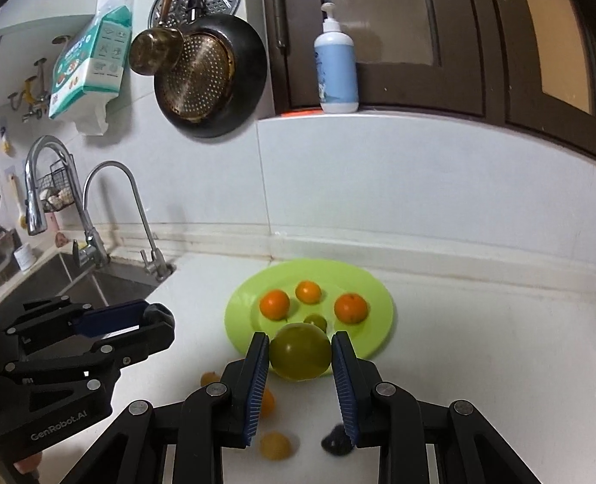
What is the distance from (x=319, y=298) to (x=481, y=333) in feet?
0.75

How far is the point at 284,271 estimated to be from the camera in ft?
1.34

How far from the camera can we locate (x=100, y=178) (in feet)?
1.85

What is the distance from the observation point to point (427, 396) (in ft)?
0.70

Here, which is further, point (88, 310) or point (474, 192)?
point (474, 192)

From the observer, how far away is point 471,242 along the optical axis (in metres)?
0.36

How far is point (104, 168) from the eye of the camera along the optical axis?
21.24 inches

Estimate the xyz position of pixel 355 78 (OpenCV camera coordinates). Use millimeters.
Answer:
(83, -242, 331)

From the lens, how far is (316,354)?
0.10m

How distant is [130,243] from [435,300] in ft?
2.31

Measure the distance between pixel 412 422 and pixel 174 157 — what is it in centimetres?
53.6

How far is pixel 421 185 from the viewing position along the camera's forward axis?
1.158 feet

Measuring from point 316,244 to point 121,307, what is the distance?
33.5 cm

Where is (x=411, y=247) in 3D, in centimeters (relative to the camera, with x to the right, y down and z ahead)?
(17.8, 0.6, 39.2)

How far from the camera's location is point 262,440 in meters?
0.18

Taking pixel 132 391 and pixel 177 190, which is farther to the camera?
pixel 177 190

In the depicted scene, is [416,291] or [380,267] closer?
[416,291]
